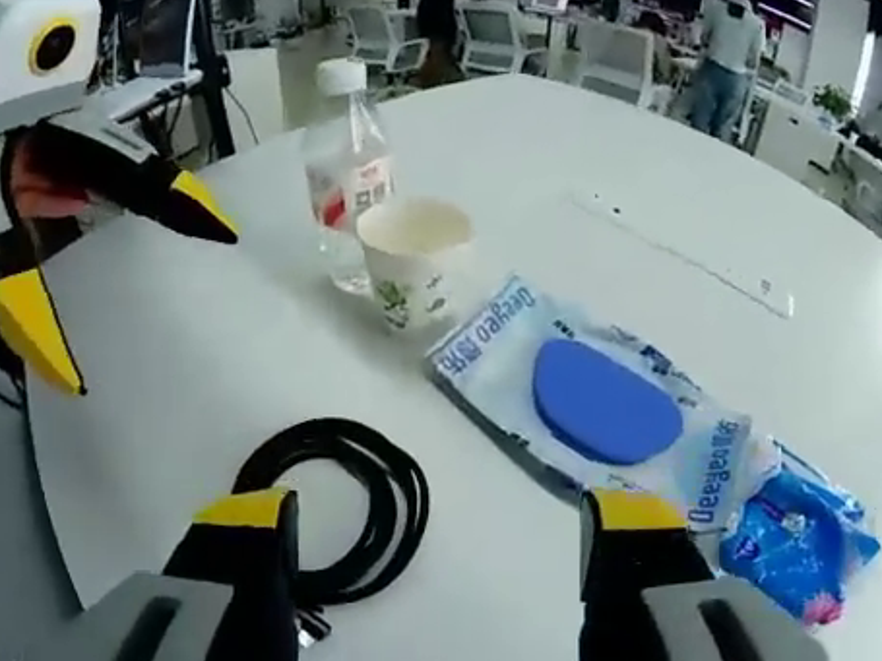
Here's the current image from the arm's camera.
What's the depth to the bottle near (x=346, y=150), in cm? Roughly 24.0 centimeters.
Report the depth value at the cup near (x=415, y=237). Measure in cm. Roughly 25.9 centimeters.
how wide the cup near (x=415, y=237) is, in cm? Roughly 5.5 centimeters.
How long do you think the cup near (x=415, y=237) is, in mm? Roughly 88 millimeters.
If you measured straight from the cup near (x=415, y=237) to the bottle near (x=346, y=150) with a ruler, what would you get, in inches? Roughly 2.8 inches.
